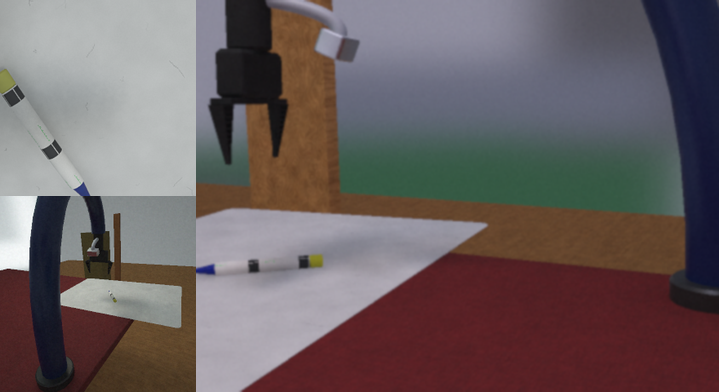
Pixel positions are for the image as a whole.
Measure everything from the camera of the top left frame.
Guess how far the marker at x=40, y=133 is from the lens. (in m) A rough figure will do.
approx. 0.23 meters

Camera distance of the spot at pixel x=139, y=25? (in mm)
approx. 223 millimeters

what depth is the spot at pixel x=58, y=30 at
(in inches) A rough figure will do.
approx. 9 inches

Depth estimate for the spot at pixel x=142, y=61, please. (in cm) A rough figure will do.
approx. 23 centimeters

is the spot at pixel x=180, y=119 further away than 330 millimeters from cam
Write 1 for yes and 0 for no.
0

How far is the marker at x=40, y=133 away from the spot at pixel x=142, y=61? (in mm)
approx. 97 millimeters

